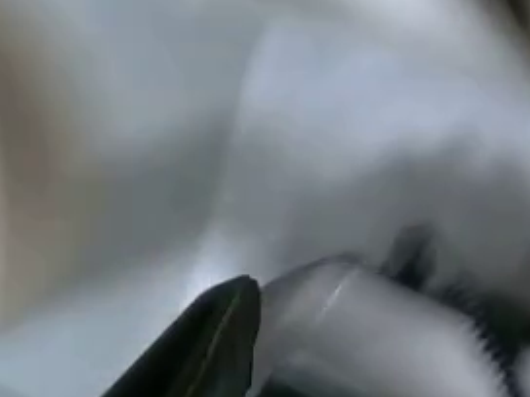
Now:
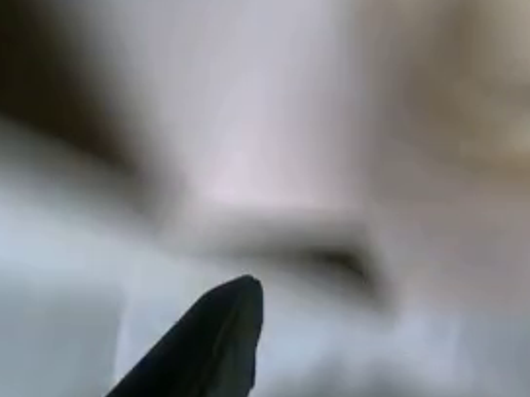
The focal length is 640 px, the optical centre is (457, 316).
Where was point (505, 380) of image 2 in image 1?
out of view
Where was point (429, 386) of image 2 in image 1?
out of view
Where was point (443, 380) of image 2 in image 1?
out of view
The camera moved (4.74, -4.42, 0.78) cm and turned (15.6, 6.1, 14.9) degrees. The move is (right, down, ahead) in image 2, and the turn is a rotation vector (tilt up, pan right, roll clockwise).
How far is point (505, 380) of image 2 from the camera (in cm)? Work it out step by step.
Match in image 1: out of view, so can't triangulate
Depth by eye ≈ 67.0 cm
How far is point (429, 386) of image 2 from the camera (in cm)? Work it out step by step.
Match in image 1: out of view, so can't triangulate
Depth by eye ≈ 69.8 cm
